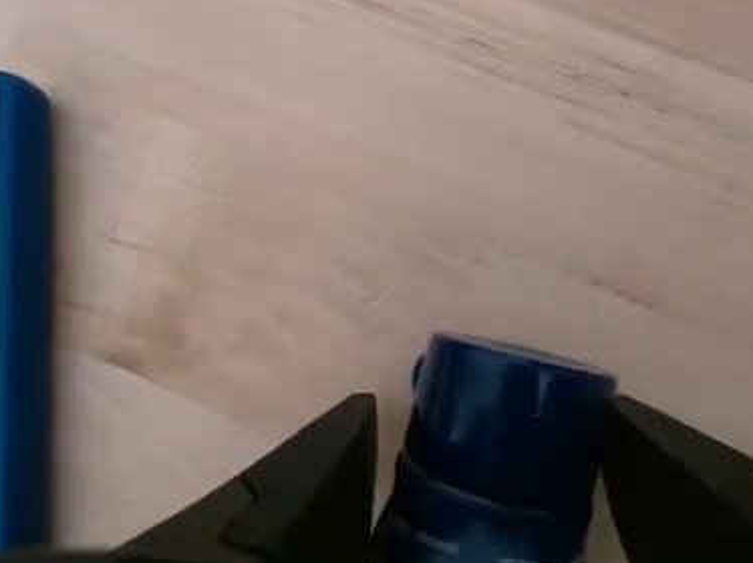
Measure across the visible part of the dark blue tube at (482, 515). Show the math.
Physical size ~ 3.0 cm
Opposite edges: (387, 500), (586, 532)
Size in the image = sqrt((586 - 387)**2 + (532 - 500)**2) = 202 px
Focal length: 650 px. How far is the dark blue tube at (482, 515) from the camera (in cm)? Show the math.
Depth = focal length * physical size / size in the image = 650 * 3.0 / 202 = 9.7 cm
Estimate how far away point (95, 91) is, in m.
0.126
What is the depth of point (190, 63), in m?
0.126
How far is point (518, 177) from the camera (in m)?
0.119
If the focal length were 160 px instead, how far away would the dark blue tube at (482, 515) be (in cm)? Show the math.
Depth = focal length * physical size / size in the image = 160 * 3.0 / 202 = 2.4 cm
